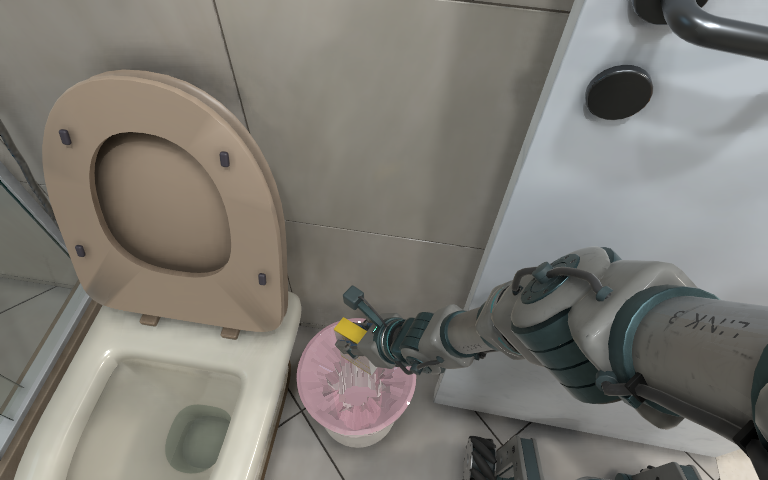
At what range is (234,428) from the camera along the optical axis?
2.538 ft

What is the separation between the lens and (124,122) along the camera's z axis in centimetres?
63.5

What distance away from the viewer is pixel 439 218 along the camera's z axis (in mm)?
831

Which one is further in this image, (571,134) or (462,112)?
(462,112)

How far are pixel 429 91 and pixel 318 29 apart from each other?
156 millimetres

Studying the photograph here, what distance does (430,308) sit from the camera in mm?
1103

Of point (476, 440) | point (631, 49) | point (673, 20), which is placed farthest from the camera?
point (476, 440)

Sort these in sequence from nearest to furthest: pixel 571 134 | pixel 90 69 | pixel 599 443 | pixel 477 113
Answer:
pixel 571 134, pixel 477 113, pixel 90 69, pixel 599 443

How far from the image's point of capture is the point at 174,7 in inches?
22.90

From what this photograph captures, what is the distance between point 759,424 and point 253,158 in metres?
0.595

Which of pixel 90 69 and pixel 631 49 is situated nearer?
pixel 631 49

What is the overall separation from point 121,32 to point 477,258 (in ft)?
2.171

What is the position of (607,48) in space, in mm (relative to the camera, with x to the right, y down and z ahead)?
(177, -152, 383)

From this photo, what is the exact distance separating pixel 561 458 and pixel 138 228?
102.6 cm

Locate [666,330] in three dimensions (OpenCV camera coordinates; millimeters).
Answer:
(138, 44, 236)

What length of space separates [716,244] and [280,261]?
1.856ft

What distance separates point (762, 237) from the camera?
0.521 meters

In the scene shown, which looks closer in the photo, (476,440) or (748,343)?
(748,343)

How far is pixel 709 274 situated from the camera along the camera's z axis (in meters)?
0.588

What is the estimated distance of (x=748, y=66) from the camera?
37.4cm

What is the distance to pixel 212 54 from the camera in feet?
2.062

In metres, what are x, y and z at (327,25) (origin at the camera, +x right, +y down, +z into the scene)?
(-0.066, -0.252, 0.569)

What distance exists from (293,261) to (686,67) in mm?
798
